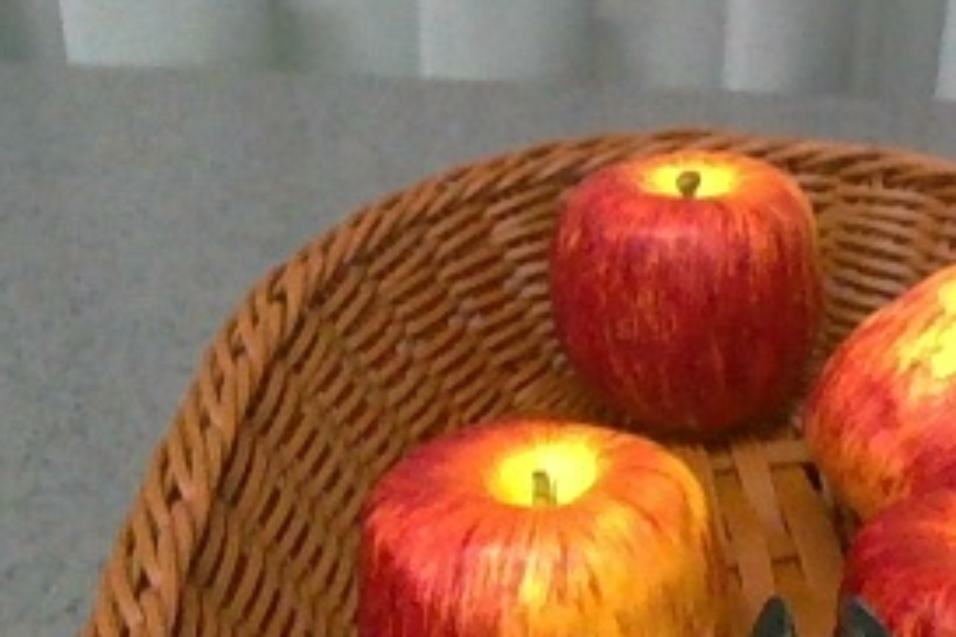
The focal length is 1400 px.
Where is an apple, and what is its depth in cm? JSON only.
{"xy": [684, 253], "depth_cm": 33.3}
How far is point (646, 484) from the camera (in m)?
0.245
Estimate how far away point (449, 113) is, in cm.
61.5
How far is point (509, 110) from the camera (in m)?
0.622
